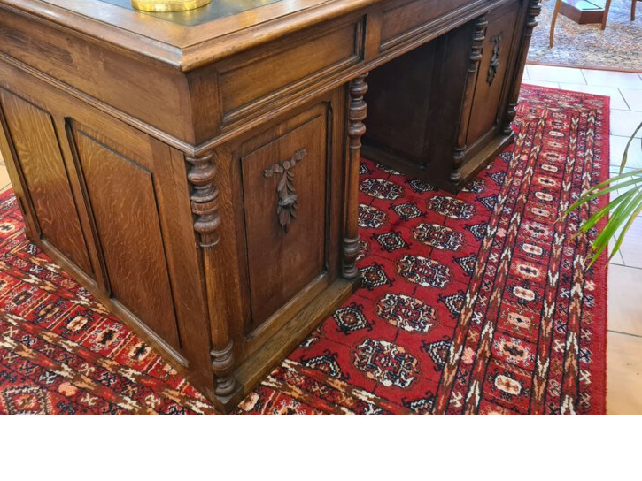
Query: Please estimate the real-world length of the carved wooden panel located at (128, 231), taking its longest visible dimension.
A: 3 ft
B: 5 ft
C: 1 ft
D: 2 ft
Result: D
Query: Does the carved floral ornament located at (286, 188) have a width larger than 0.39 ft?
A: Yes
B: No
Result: B
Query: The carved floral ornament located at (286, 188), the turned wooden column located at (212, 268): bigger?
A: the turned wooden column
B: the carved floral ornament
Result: A
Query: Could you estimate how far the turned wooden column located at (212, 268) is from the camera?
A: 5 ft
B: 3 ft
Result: A
